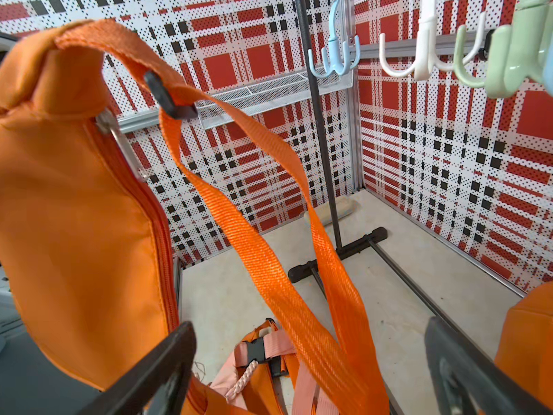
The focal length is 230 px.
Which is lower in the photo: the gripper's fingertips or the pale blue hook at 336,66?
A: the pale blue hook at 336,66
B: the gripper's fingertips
B
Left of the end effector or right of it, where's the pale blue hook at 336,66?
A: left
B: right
B
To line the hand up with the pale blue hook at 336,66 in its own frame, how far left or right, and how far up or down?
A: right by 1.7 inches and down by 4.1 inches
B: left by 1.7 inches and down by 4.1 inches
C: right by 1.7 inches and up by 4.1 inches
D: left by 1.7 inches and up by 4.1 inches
C
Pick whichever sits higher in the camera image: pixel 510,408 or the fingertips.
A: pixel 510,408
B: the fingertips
B
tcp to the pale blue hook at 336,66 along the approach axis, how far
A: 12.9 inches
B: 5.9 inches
A
